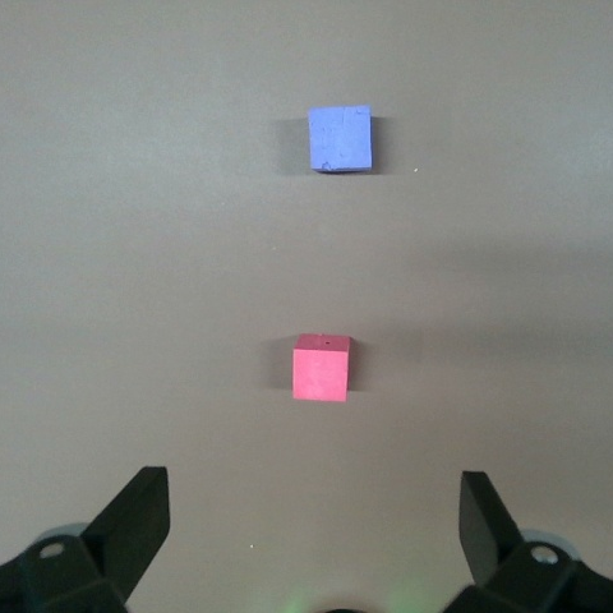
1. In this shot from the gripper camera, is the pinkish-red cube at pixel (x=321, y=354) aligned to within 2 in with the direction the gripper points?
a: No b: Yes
b
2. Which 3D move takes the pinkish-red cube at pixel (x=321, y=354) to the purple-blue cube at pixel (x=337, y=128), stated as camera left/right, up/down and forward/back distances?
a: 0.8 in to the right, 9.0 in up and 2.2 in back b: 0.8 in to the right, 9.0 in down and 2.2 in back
a
